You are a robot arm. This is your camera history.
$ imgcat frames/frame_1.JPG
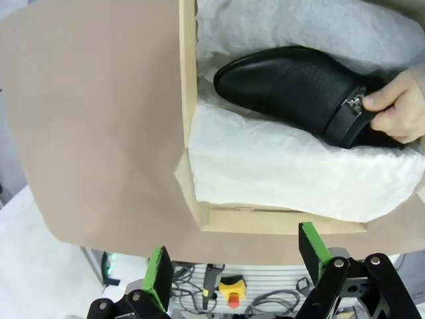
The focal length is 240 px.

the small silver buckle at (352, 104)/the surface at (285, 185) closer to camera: The small silver buckle at (352, 104).
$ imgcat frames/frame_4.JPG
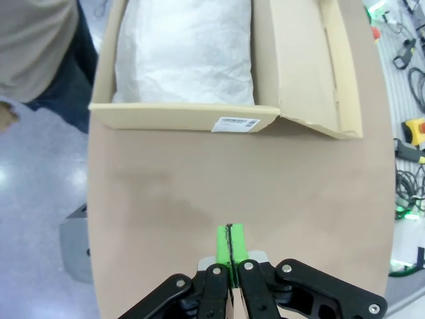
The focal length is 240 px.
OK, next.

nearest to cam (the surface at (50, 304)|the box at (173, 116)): The box at (173, 116).
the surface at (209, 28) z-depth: 29 centimeters.
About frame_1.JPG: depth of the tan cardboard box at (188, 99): 25 centimeters.
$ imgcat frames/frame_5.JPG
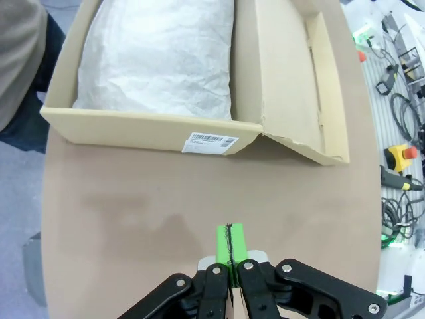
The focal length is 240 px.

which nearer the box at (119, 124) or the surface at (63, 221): The box at (119, 124).
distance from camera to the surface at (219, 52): 29 centimeters.
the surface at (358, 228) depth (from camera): 39 centimeters.
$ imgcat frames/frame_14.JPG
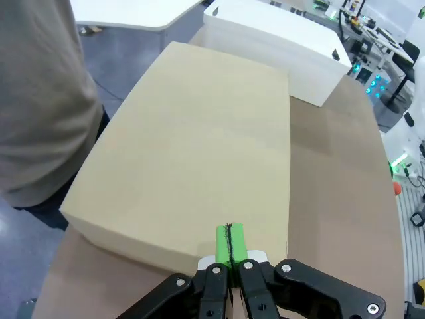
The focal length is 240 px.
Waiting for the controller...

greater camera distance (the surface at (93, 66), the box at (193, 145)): The surface at (93, 66).
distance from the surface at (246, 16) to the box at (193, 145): 57 centimeters.
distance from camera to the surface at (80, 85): 39 centimeters.
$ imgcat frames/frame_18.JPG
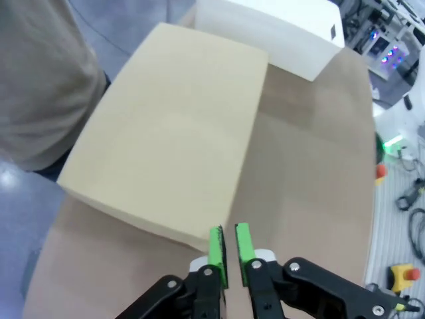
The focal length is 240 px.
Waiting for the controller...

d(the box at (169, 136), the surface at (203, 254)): 20 centimeters.
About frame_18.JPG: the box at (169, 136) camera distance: 31 centimeters.
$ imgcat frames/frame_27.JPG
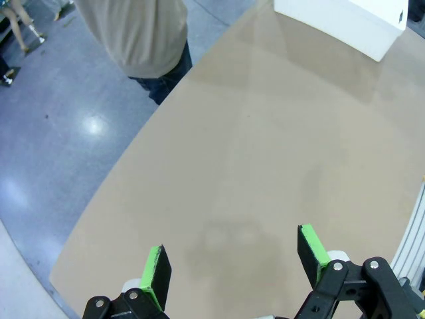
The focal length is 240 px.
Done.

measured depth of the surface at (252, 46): 55 centimeters.
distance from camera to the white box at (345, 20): 45 centimeters.
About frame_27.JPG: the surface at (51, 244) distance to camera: 141 centimeters.
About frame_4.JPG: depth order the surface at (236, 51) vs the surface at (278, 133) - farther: The surface at (278, 133).
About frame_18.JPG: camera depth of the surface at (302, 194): 44 centimeters.
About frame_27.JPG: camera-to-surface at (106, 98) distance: 167 centimeters.
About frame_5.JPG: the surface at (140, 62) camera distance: 25 centimeters.
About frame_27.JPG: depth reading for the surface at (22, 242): 145 centimeters.
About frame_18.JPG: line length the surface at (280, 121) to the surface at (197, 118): 24 centimeters.
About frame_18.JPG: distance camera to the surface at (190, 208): 28 centimeters.
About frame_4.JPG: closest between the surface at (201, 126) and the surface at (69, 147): The surface at (201, 126).
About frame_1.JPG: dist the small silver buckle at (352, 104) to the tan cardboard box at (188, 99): 19 centimeters.
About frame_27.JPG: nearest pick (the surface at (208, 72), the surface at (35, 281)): The surface at (208, 72).
